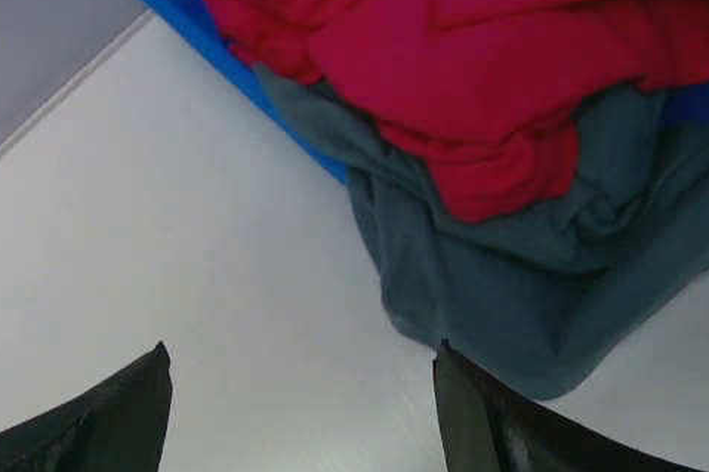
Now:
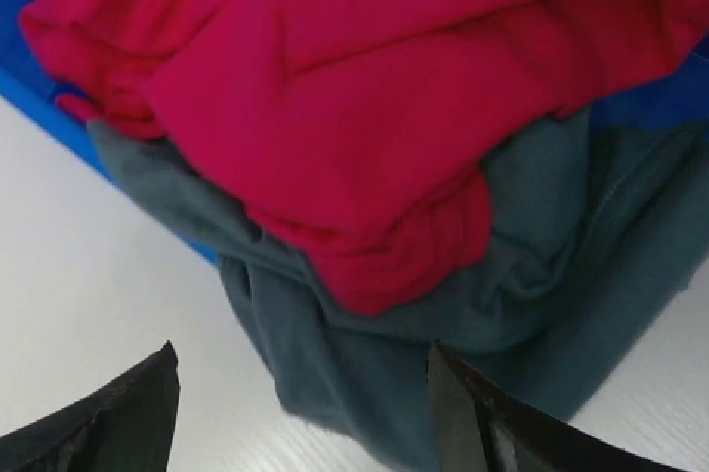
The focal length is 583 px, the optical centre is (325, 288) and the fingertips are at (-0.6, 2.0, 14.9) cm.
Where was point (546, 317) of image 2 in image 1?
[609, 257]
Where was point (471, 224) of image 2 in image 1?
[561, 161]
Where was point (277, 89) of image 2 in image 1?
[427, 39]
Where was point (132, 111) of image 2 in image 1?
[291, 62]
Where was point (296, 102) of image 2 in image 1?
[440, 49]
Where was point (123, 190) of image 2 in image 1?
[278, 116]
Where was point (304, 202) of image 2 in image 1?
[435, 120]
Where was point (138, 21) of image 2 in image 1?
out of view
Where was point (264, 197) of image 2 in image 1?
[405, 113]
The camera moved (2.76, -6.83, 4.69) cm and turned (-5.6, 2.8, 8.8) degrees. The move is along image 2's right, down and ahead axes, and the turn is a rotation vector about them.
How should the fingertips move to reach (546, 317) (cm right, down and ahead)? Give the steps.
In image 1: (609, 257)
Lens distortion: small
Corrected for the turn = (609, 257) rotated by (5.6, -2.8, -8.8) degrees = (566, 160)
Parallax in y = 160 − 317 = -157 px
Pixels from centre = 160 − 288 = -128 px
Depth = (focal length × move down − pixels from centre × move ahead) ÷ parallax = (583 × (-6.83) − (-128) × 4.69) ÷ (-157) = (-3981.89 − (-600.32)) ÷ (-157) = -3381.57 ÷ (-157) = 21.5 cm
Right of the camera = (x − centre x) × depth ÷ focal length = (546 − 325) × 21.5 ÷ 583 = 8.2 cm
Down from the camera = (y − centre y) × depth ÷ focal length = (317 − 288) × 21.5 ÷ 583 = 1.1 cm
From the fingertips = (right, down, depth) − fingertips = (8.2, 1.1, 21.5) − (-0.6, 2.0, 14.9) = (8.8, -0.9, 6.6) cm
Would the fingertips close on that exact spot? no
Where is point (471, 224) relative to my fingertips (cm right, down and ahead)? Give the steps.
In image 1: (561, 161)
Lens distortion: small
Corrected for the turn = (561, 161) rotated by (5.6, -2.8, -8.8) degrees = (508, 70)
Parallax in y = 70 − 224 = -154 px
Pixels from centre = 70 − 288 = -218 px
Depth = (focal length × move down − pixels from centre × move ahead) ÷ parallax = (583 × (-6.83) − (-218) × 4.69) ÷ (-154) = (-3981.89 − (-1022.42)) ÷ (-154) = -2959.47 ÷ (-154) = 19.2 cm
Right of the camera = (x − centre x) × depth ÷ focal length = (471 − 325) × 19.2 ÷ 583 = 4.8 cm
Down from the camera = (y − centre y) × depth ÷ focal length = (224 − 288) × 19.2 ÷ 583 = -2.1 cm
From the fingertips = (right, down, depth) − fingertips = (4.8, -2.1, 19.2) − (-0.6, 2.0, 14.9) = (5.4, -4.1, 4.3) cm
Would the fingertips close on that exact spot? no
